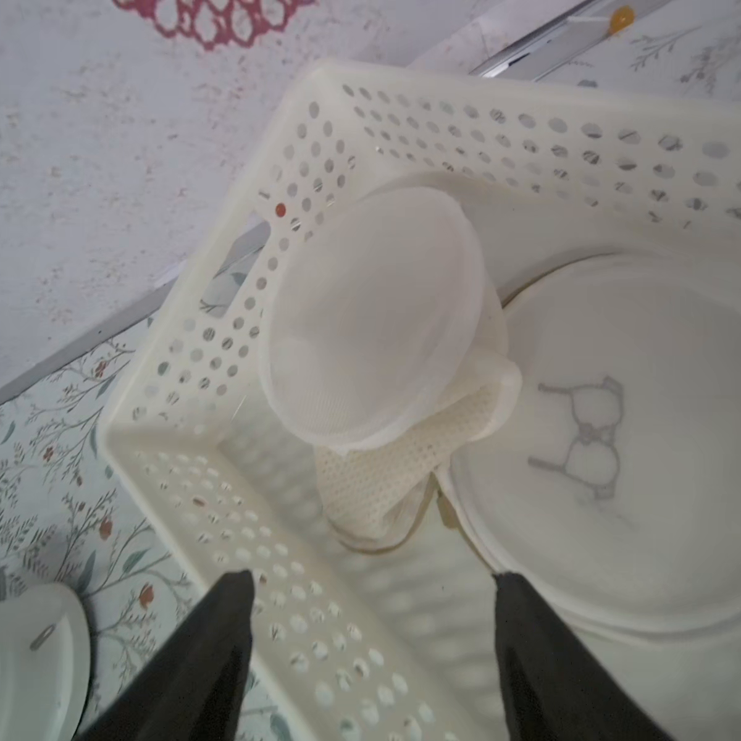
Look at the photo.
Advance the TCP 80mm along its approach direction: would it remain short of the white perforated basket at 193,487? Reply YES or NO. YES
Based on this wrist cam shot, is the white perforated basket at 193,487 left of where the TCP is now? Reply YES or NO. YES
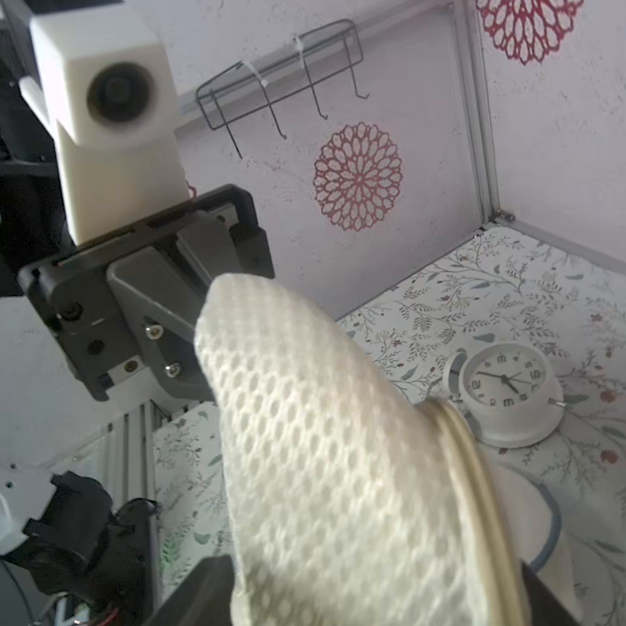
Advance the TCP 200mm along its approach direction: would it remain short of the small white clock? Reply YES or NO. YES
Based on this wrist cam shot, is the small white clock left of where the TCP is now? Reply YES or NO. NO
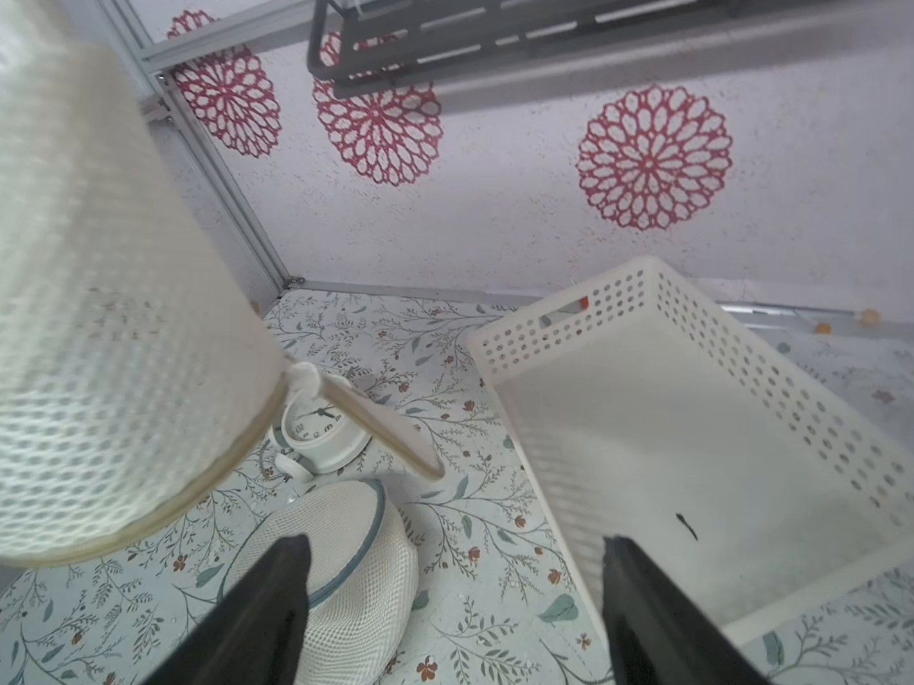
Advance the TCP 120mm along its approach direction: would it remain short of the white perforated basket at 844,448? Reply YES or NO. YES
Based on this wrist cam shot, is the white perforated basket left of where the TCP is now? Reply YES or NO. NO
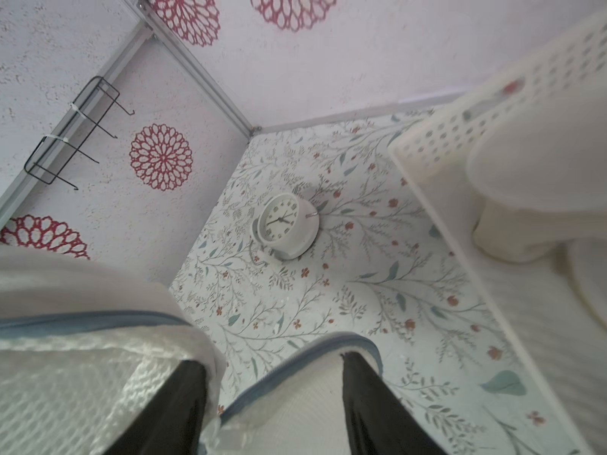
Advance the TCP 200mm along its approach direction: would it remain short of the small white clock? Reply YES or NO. YES
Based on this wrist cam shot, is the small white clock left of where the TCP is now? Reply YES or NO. NO
